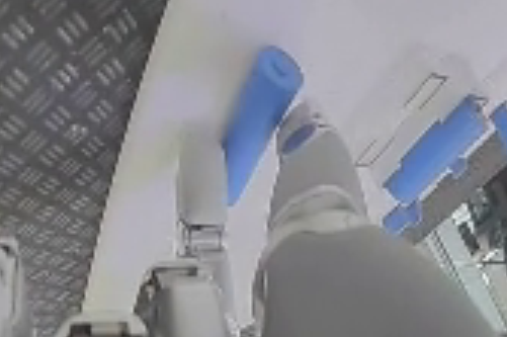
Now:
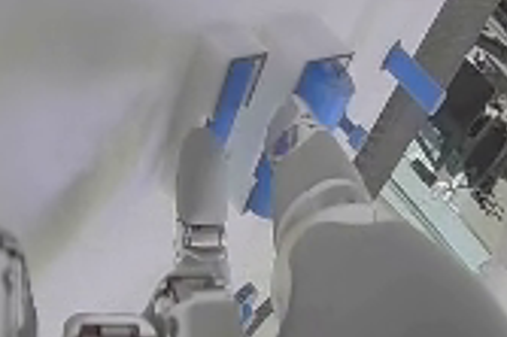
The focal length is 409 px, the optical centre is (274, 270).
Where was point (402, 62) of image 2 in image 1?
[505, 121]
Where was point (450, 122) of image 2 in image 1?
[501, 195]
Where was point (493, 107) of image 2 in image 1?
out of view
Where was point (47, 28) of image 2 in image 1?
out of view
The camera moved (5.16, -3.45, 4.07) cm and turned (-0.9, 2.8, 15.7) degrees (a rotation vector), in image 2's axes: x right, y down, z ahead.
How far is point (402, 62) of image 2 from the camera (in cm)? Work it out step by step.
In image 1: (505, 121)
Lens distortion: too large to triangulate
Estimated depth: about 23.6 cm
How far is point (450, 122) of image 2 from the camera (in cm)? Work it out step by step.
In image 1: (501, 195)
Lens distortion: too large to triangulate
Estimated depth: about 169.0 cm
